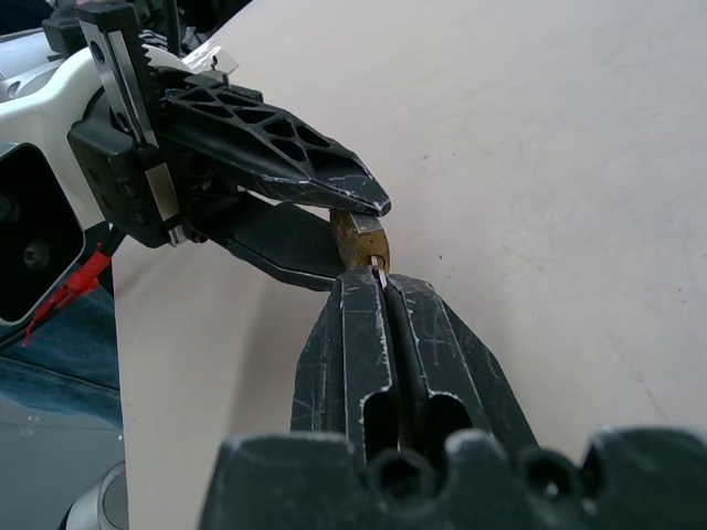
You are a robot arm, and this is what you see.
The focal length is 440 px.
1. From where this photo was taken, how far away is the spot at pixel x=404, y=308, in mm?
Roughly 76 mm from the viewpoint.
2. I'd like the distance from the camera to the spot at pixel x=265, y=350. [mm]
Depth: 207 mm.
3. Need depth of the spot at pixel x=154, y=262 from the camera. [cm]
I'd estimate 29.2 cm.
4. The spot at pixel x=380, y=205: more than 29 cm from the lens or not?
no
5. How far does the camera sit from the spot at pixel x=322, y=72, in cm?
I'd estimate 35.2 cm.
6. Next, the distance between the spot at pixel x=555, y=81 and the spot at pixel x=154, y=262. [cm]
~26.6 cm
